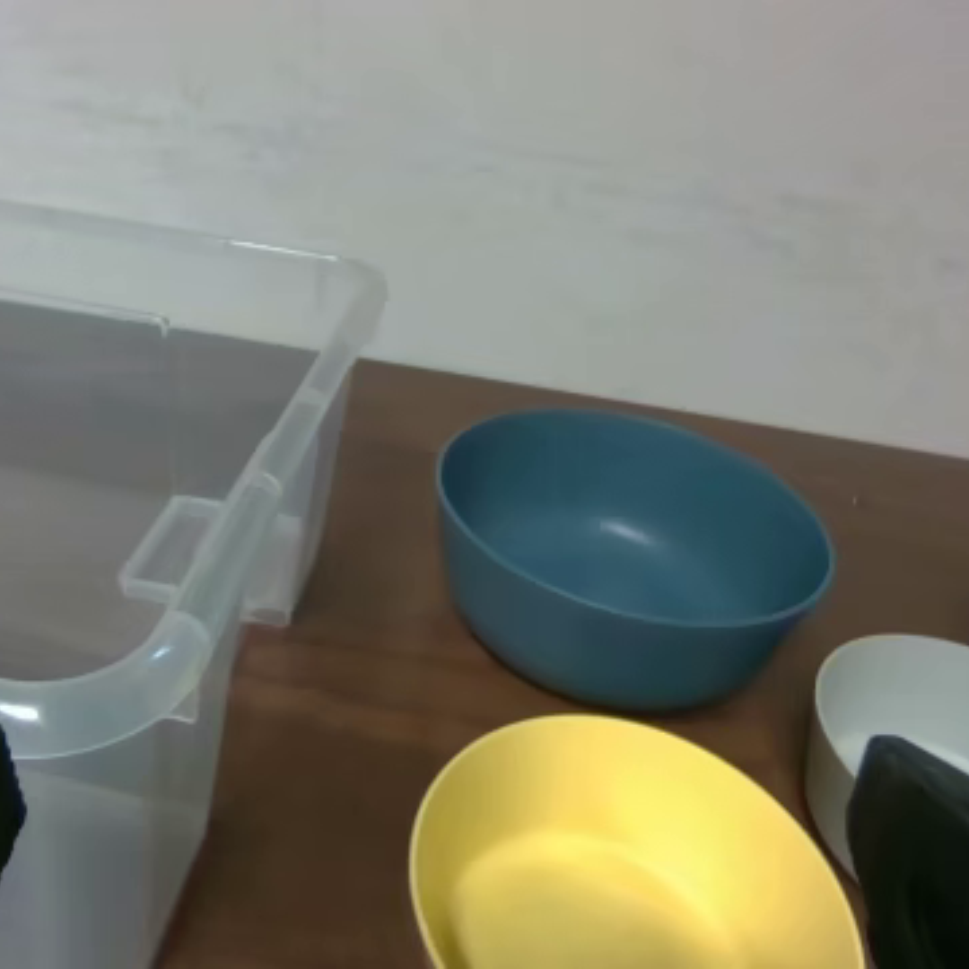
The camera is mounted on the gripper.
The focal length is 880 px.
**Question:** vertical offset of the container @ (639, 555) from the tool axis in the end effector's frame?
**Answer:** Down by 14.6 cm.

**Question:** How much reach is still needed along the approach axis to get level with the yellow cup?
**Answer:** 13.6 cm.

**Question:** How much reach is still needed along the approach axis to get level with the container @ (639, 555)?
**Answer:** 31.4 cm.

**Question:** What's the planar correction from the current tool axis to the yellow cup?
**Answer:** Right by 6.1 cm; down by 15.8 cm.

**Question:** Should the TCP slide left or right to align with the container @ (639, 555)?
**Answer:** Right.

